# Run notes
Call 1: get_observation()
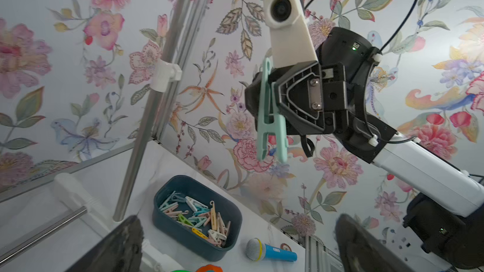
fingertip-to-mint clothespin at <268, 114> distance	7.8 cm
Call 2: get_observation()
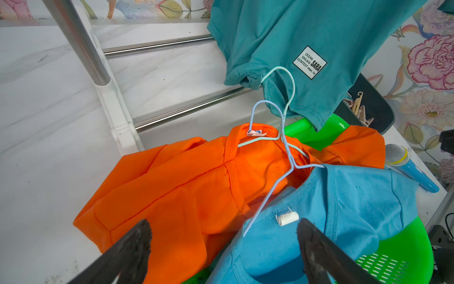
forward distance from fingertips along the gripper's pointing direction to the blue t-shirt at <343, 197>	10.9 cm
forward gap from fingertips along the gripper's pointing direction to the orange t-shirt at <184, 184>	5.7 cm
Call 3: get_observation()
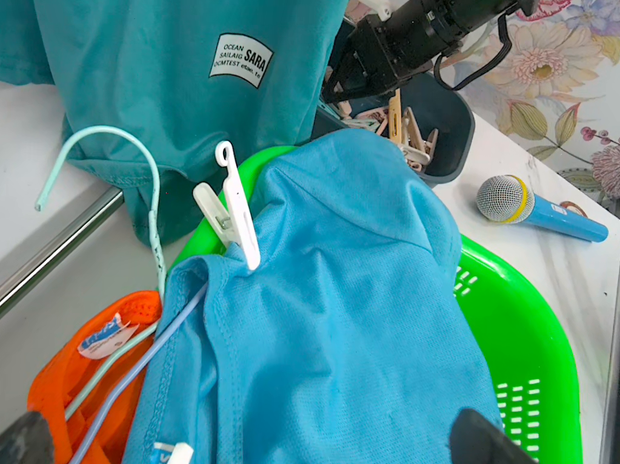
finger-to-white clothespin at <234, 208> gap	14.7 cm
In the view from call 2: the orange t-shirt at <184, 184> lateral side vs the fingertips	left
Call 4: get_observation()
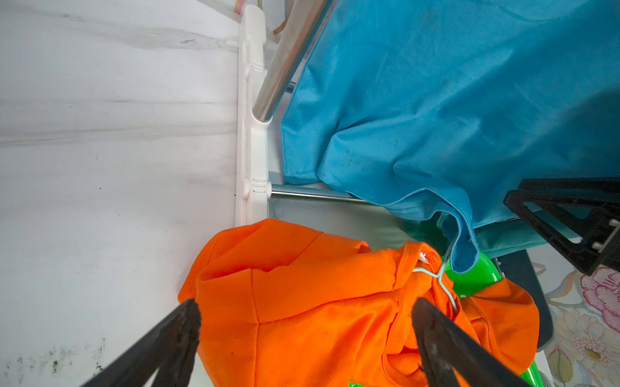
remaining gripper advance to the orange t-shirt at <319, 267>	5.4 cm
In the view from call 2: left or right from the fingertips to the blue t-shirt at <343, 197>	right
